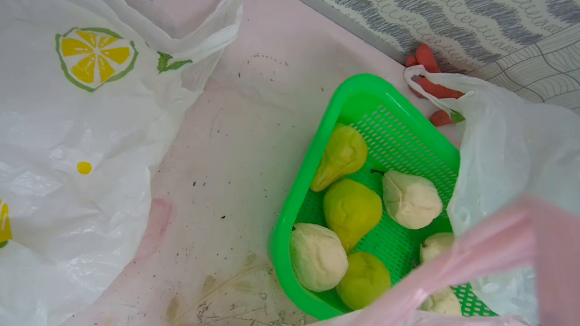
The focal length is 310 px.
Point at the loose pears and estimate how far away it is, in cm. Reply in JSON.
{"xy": [350, 218], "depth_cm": 37.1}
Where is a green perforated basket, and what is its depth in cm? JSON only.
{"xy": [396, 141], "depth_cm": 42.1}
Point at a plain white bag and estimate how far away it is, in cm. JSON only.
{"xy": [521, 156], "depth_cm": 42.8}
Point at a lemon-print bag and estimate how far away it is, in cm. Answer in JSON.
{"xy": [21, 131], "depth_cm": 24.4}
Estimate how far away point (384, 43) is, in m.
0.533
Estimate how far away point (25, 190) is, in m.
0.249
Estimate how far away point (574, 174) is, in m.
0.428
